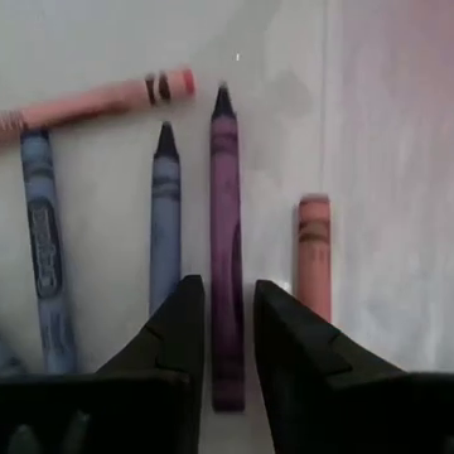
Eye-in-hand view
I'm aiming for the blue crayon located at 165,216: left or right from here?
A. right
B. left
B
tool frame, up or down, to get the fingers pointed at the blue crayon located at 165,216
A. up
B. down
A
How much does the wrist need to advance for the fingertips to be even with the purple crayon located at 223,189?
0.011 m
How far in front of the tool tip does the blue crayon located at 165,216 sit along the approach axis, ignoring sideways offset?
0.008 m
